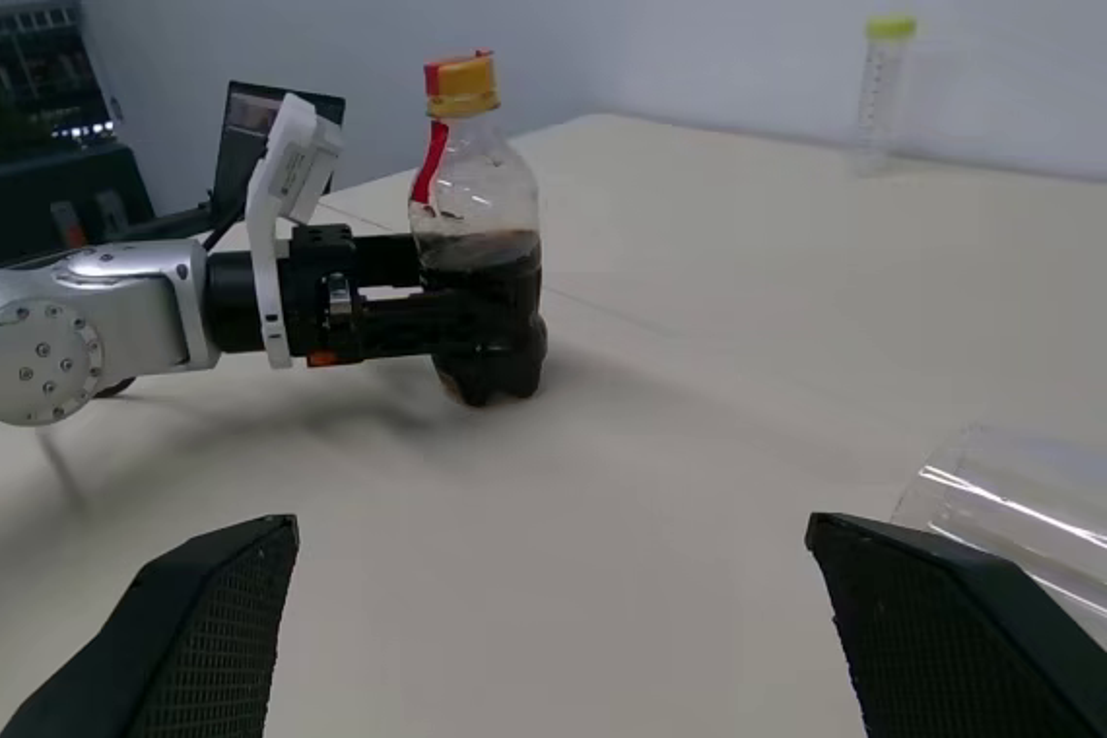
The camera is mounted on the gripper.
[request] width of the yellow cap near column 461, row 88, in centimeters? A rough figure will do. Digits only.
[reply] 3
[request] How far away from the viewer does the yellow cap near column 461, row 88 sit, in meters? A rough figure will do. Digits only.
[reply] 0.32
